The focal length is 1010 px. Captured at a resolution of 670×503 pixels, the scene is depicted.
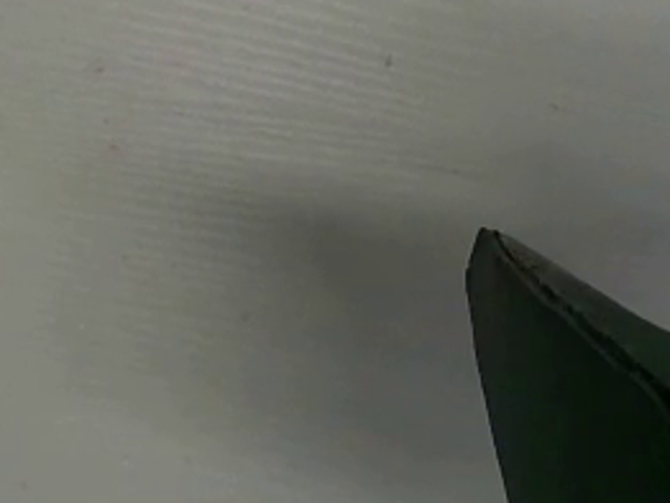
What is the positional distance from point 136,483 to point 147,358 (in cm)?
4.1

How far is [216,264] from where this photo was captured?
0.884 ft

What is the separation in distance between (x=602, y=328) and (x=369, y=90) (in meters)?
0.148

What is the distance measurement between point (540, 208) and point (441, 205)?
0.024 meters

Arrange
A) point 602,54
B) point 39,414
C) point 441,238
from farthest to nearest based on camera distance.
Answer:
point 39,414
point 441,238
point 602,54

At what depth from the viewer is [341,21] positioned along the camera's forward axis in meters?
0.243

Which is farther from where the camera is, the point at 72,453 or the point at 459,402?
the point at 72,453

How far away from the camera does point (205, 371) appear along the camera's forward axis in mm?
281

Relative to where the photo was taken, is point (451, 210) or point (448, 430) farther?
point (448, 430)

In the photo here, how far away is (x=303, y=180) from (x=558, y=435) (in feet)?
0.495

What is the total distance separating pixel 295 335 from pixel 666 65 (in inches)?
4.54

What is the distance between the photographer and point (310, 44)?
9.67 inches

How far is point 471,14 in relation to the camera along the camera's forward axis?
23.7 cm

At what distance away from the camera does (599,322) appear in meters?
0.109

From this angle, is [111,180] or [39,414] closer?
[111,180]

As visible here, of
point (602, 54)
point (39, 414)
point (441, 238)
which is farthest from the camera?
point (39, 414)

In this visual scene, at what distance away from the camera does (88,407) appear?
0.955ft

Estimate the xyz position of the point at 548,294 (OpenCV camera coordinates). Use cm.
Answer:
(2.4, 0.5, 11.9)

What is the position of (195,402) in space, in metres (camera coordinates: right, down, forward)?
(-0.039, 0.042, 0.284)

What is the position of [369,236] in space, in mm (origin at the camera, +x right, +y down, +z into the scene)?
(8, -4, 260)

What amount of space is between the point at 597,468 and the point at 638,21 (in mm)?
154

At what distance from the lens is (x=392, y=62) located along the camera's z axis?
24.4 cm

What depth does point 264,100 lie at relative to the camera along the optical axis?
252 millimetres
